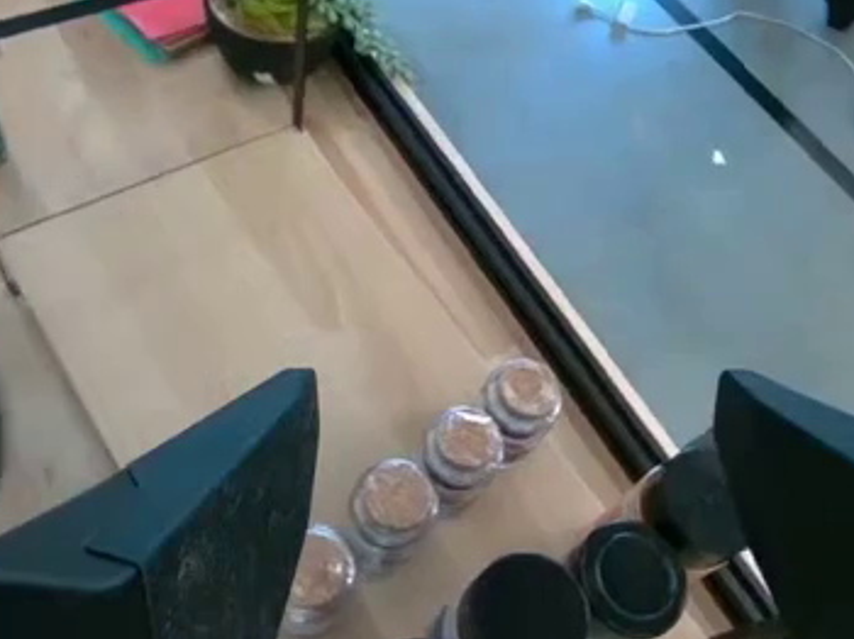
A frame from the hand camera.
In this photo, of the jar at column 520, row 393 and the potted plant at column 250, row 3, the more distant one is the potted plant.
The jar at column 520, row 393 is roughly 3.5 cm across.
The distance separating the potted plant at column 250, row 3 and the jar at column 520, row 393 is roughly 34.7 cm.
